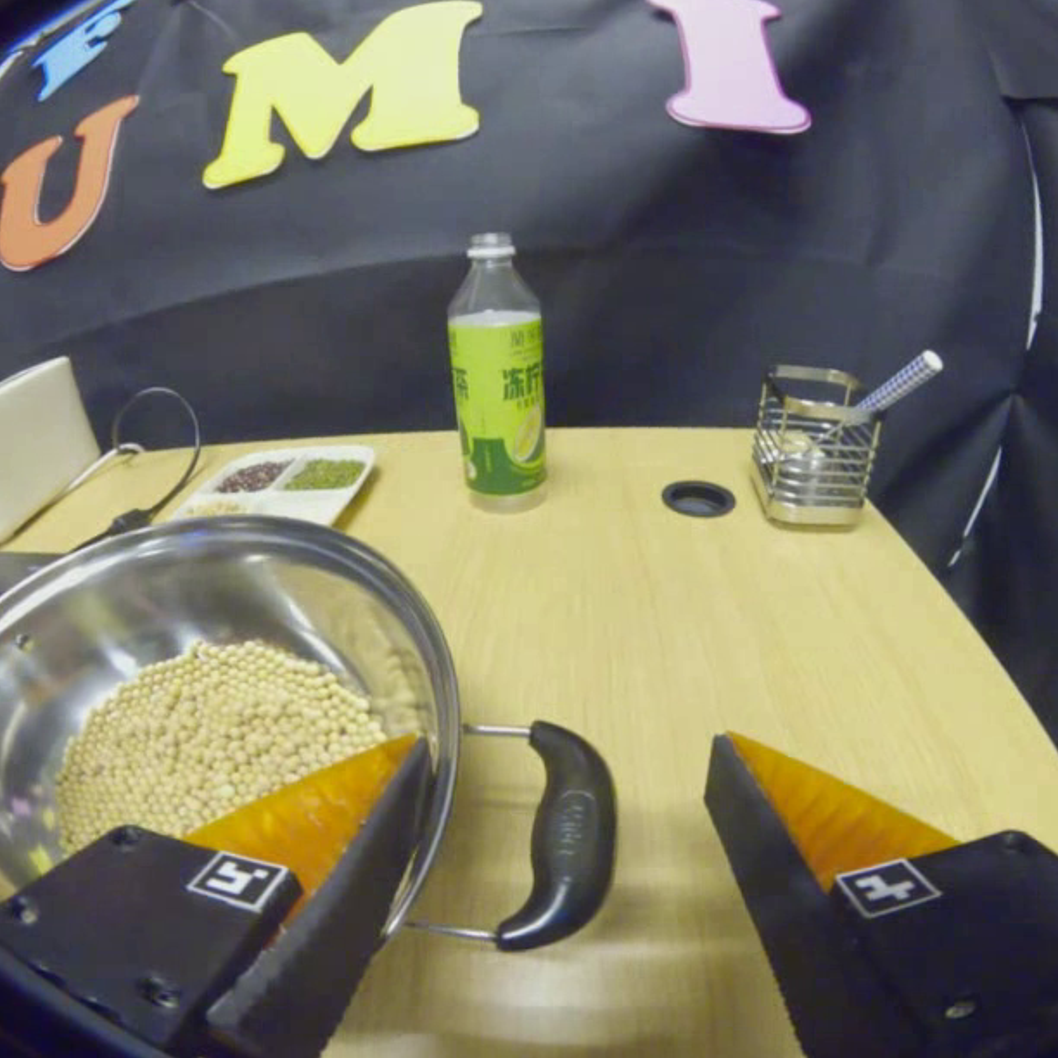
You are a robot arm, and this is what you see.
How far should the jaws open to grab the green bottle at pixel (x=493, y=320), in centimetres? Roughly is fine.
6 cm.

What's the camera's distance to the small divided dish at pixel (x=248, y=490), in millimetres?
419 mm.

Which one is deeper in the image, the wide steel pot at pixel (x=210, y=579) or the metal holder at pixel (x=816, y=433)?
The metal holder.

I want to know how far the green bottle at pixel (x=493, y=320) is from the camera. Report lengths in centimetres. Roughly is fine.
33 cm.

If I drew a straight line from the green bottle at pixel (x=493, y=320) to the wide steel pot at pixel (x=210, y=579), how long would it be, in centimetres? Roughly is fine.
24 cm.

